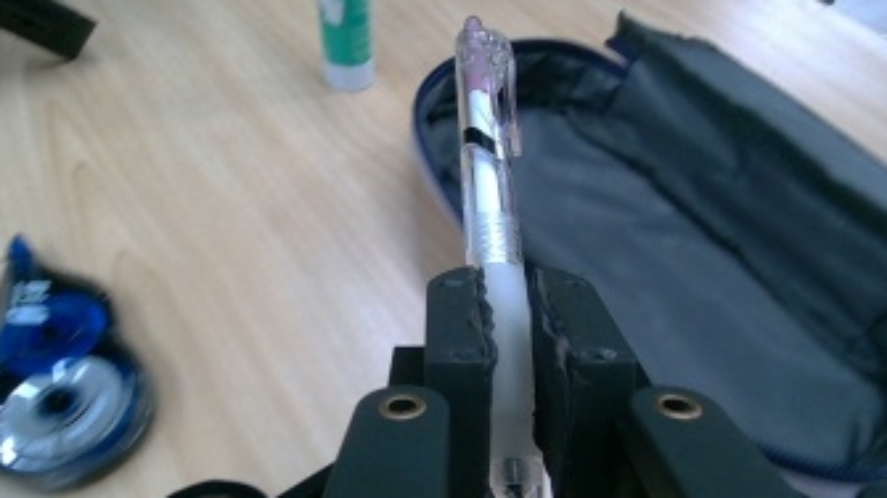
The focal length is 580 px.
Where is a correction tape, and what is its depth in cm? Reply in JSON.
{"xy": [62, 411], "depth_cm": 17.2}
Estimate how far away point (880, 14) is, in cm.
188.4
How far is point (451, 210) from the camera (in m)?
0.201
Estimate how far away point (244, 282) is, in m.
0.220
